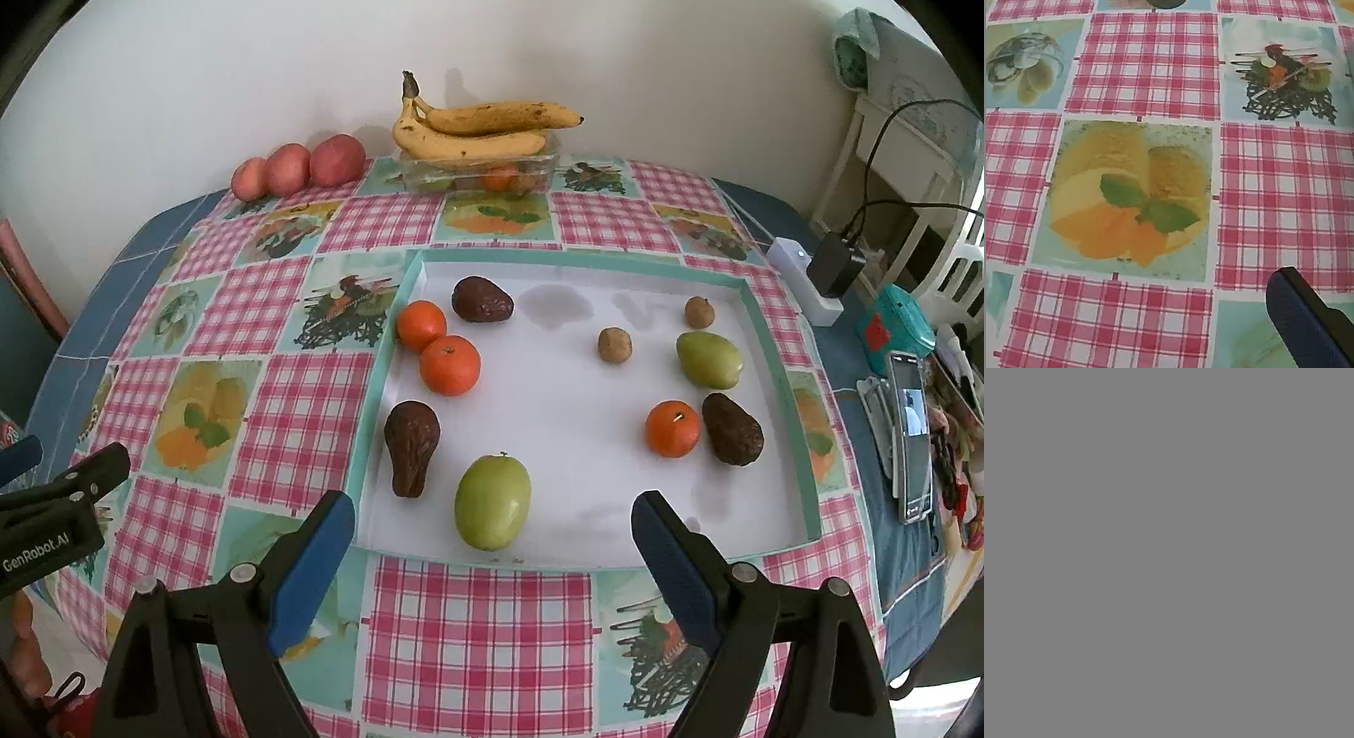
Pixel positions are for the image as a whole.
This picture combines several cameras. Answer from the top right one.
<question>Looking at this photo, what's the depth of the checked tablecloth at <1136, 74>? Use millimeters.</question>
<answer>Maybe 290 mm.</answer>
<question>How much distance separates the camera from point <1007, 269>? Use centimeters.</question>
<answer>Approximately 22.0 cm.</answer>
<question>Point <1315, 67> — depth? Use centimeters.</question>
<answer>Point <1315, 67> sits about 29.2 cm away.</answer>
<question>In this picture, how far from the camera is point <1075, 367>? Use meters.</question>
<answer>Close to 0.191 m.</answer>
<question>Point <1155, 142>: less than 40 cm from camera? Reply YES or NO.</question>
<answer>YES</answer>
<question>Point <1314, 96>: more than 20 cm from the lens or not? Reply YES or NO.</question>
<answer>YES</answer>
